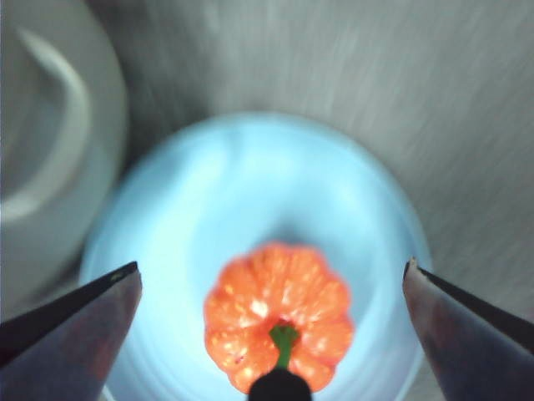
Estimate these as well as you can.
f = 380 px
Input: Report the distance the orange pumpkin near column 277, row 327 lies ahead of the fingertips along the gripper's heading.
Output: 1.3 inches.
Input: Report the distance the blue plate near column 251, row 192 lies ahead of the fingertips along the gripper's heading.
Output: 4.8 inches.
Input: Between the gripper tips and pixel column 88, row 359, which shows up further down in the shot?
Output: Pixel column 88, row 359.
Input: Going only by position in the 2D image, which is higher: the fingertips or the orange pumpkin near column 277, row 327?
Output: The fingertips.
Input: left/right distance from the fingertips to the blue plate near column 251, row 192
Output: Left: 0.6 inches.
